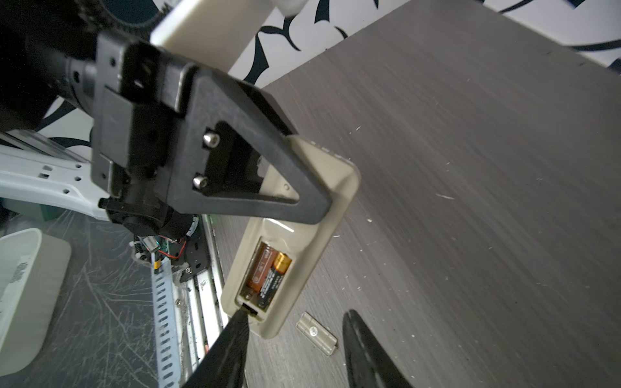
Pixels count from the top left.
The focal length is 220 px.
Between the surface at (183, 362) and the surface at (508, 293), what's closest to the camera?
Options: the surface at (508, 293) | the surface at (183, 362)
the surface at (508, 293)
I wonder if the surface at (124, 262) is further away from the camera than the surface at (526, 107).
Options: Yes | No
Yes
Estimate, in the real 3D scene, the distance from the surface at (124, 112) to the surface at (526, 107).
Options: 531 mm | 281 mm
531 mm
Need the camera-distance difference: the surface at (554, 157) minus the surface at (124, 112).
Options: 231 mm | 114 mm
231 mm
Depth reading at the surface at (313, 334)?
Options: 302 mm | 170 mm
302 mm
